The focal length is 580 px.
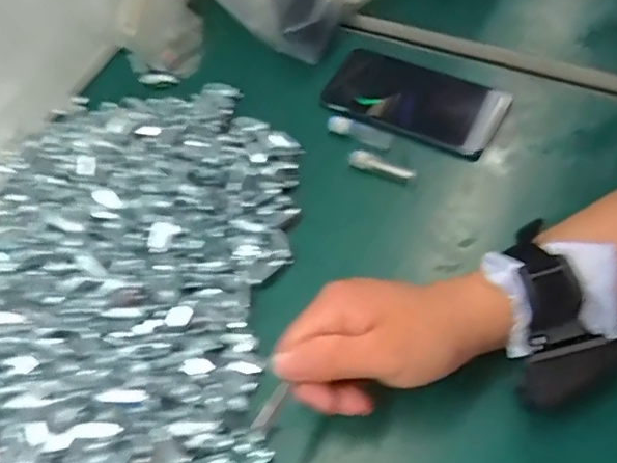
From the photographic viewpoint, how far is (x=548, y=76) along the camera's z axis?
0.501 meters

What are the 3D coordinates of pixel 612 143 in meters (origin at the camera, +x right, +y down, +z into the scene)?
(0.243, -0.070, 0.446)

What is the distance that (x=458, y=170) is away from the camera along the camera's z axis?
0.460 m

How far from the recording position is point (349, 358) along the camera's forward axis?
1.056ft

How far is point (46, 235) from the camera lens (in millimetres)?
428

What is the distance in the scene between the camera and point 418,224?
0.448 m

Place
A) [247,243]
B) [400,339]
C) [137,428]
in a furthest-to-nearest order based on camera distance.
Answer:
1. [247,243]
2. [137,428]
3. [400,339]

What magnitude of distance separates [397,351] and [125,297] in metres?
0.199

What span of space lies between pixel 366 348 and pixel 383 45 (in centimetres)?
32.8

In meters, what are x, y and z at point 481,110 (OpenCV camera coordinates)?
(0.146, -0.102, 0.478)

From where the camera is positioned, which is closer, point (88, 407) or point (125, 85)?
point (88, 407)

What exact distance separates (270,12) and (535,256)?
1.156ft

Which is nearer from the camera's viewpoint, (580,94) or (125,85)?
(580,94)

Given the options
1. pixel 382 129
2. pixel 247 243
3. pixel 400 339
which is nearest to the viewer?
pixel 400 339

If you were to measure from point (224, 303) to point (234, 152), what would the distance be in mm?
136

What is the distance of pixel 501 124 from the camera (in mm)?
472

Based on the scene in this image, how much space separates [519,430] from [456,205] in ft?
0.571

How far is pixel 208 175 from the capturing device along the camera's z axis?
474 millimetres

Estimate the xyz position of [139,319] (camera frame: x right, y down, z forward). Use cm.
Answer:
(-11.4, 6.0, 40.9)

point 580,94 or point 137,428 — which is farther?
point 580,94

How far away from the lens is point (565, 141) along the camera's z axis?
1.479 ft

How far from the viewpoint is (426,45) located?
0.544m

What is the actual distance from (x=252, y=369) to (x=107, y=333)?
0.099 metres
